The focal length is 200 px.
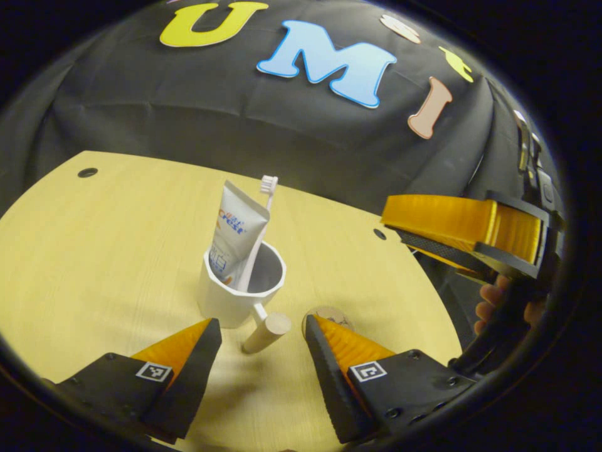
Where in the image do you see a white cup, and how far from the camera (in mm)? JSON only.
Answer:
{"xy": [234, 295], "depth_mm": 161}

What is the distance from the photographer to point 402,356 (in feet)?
0.226

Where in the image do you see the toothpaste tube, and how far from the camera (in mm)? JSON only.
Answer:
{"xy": [236, 233], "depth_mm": 148}

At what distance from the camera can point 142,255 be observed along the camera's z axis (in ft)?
0.745

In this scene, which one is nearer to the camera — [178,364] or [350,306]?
[178,364]

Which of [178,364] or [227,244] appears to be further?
[227,244]

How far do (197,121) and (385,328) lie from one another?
74.5 centimetres

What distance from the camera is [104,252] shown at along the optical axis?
0.616 feet

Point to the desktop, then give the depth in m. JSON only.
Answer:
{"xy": [103, 252], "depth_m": 0.186}

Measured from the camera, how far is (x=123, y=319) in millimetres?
142

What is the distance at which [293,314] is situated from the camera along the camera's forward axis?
28.2 centimetres

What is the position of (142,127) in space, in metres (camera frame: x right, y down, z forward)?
(-0.457, -0.353, 0.395)

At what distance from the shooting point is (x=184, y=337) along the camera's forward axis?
9.2cm

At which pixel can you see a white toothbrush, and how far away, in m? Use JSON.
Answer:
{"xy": [271, 183], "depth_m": 0.214}

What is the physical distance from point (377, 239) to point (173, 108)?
2.582 feet

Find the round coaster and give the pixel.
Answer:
(322,312)

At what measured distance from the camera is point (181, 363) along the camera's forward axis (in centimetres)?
6.4

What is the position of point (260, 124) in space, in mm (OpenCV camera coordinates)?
(-103, -332, 502)

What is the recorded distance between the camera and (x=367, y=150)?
0.627m

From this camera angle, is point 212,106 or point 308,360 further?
point 212,106

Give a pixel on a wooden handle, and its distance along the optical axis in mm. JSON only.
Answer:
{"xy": [266, 333], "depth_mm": 148}

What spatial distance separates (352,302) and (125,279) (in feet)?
1.282

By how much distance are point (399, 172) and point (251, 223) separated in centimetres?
71.9
